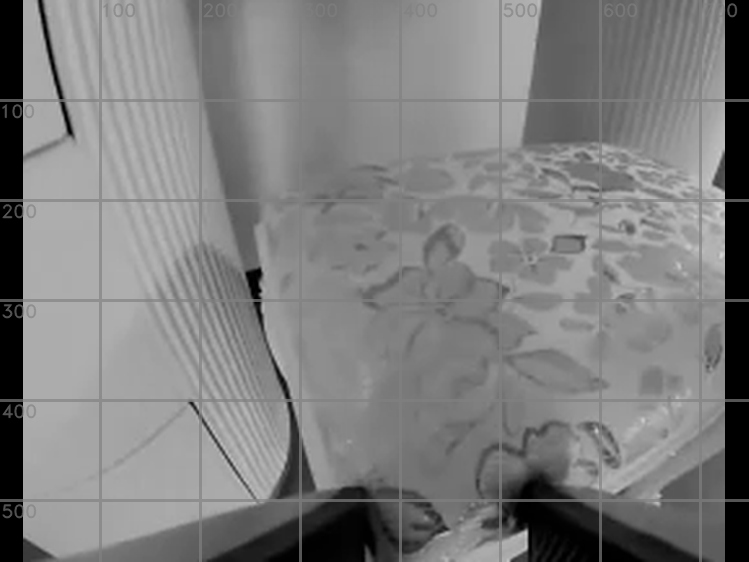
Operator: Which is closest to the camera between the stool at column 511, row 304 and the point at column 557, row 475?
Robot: It's the point at column 557, row 475.
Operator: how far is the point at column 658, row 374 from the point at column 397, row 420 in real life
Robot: Close to 0.076 metres.
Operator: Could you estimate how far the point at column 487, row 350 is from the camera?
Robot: About 0.102 metres from the camera.
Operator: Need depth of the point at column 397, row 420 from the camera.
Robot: 0.097 metres or so.
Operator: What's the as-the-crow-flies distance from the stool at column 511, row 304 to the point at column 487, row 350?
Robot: Around 0.017 metres, point to point.
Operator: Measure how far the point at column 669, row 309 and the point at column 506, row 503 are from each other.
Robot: Just about 0.078 metres.
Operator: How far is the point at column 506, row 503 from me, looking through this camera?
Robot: About 0.084 metres from the camera.
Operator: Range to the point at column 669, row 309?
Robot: Roughly 0.101 metres from the viewpoint.
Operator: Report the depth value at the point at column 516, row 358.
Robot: I'd estimate 0.099 metres.
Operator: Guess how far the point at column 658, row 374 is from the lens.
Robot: The camera is 0.091 metres from the point at column 658, row 374.
